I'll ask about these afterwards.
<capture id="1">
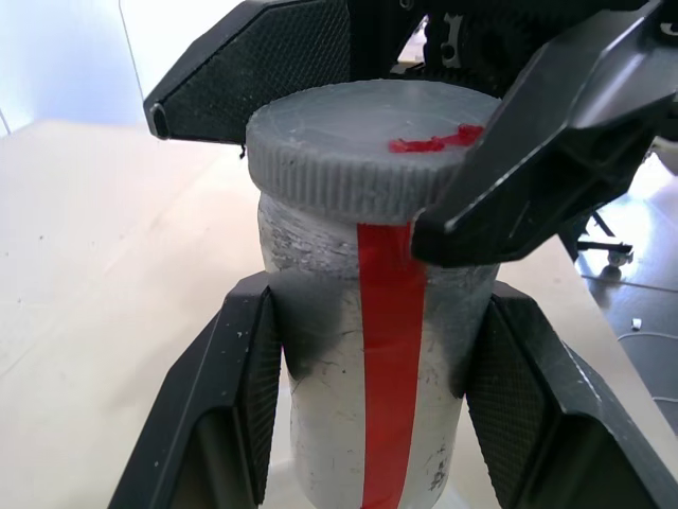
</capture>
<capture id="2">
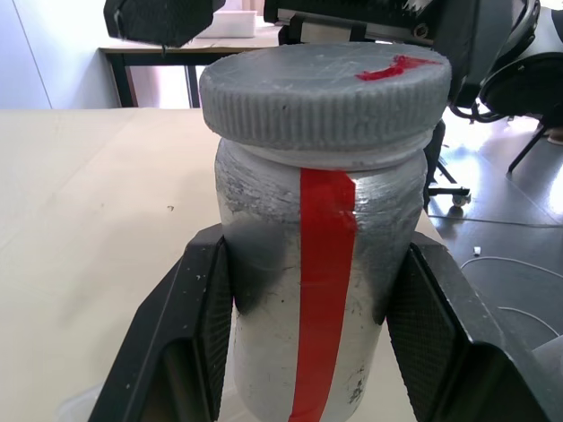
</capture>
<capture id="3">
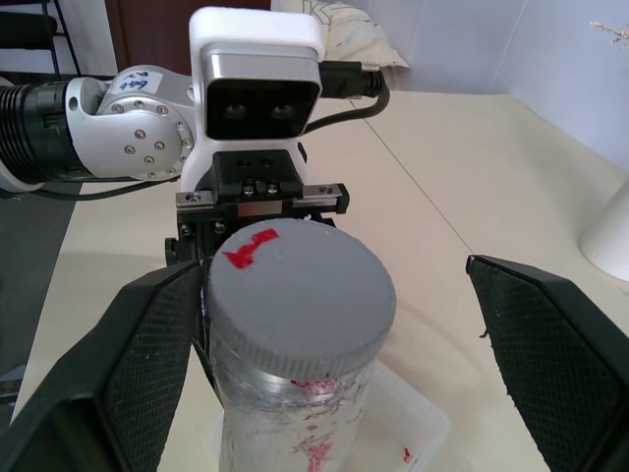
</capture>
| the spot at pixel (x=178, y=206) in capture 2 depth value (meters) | 0.38 |
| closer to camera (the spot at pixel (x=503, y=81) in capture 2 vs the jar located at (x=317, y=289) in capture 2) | jar located at (x=317, y=289) in capture 2 |
